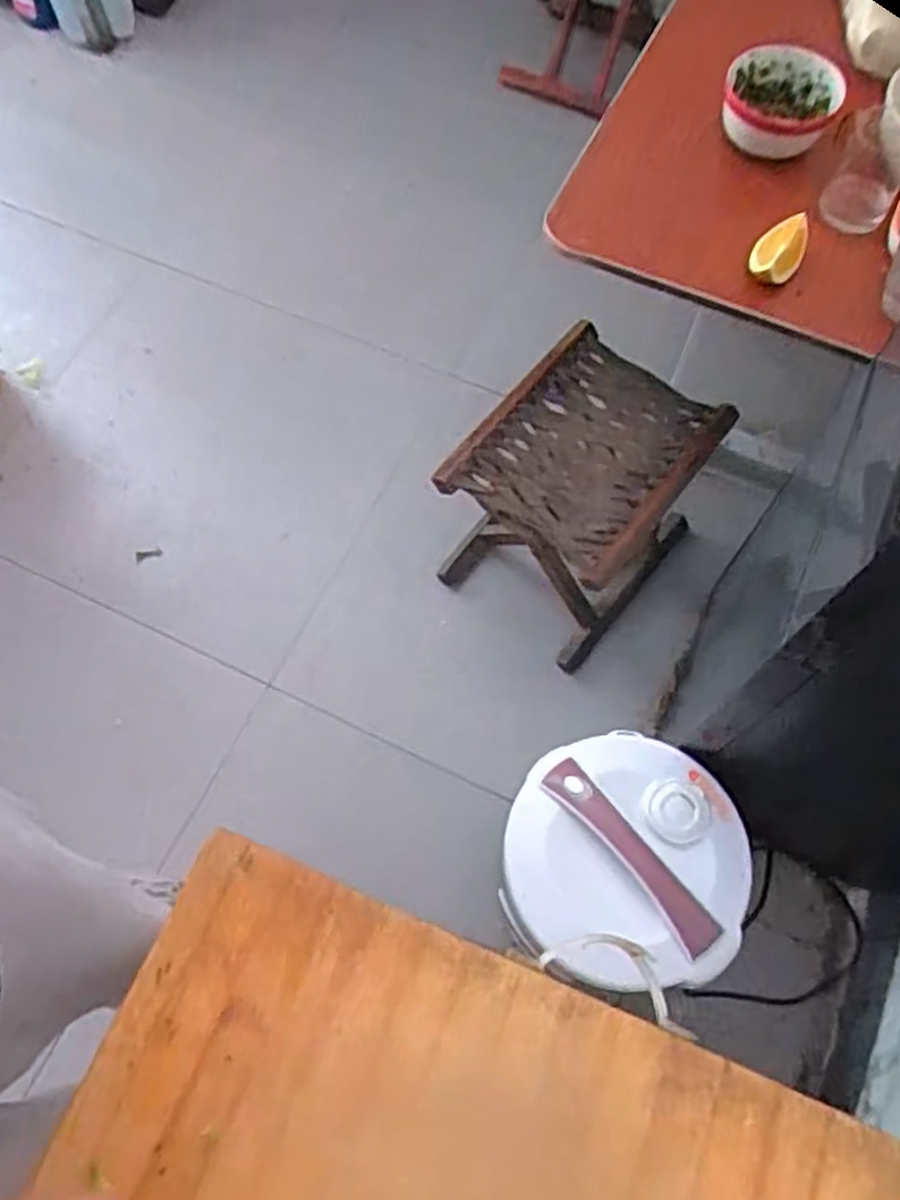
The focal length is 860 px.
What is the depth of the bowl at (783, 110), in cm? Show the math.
Endpoints: (721, 100), (844, 100)
True size ≈ 14.3 cm
Size in pixels = 844 − 721 = 123 px
Depth = focal length × true size ÷ size in pixels = 860 × 14.3 ÷ 123 = 100.0 cm
